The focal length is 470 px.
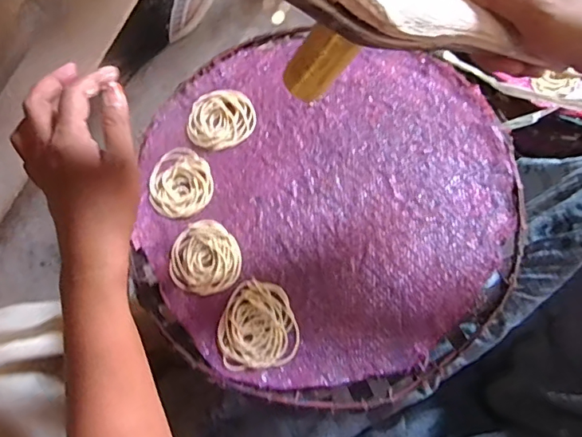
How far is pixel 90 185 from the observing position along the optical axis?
12.31 inches

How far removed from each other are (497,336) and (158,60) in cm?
81.7

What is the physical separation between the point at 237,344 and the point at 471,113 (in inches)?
12.67

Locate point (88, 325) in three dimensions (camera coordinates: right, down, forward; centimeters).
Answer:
(-13.3, 7.1, 31.1)

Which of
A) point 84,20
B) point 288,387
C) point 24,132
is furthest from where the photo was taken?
point 84,20

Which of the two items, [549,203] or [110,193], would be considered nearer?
[110,193]

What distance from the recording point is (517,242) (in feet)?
1.431

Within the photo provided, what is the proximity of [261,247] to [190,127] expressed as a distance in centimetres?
15.1

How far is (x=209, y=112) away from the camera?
499 mm

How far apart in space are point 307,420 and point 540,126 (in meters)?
0.579

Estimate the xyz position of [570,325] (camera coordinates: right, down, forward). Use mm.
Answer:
(271, 104, 459)

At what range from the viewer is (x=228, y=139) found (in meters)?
0.491

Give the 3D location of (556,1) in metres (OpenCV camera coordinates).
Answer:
(0.151, -0.123, 0.269)

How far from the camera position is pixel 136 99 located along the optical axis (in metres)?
0.956

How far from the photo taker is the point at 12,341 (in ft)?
1.712

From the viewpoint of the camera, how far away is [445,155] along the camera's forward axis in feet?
1.541

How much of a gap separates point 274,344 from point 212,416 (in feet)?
0.421

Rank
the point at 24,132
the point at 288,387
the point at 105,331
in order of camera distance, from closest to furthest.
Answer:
the point at 105,331, the point at 24,132, the point at 288,387

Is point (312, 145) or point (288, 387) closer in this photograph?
point (288, 387)

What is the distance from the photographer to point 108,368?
0.311 metres

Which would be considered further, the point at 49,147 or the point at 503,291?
the point at 503,291

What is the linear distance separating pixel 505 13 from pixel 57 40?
22.60 inches

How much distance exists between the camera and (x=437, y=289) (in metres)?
0.432
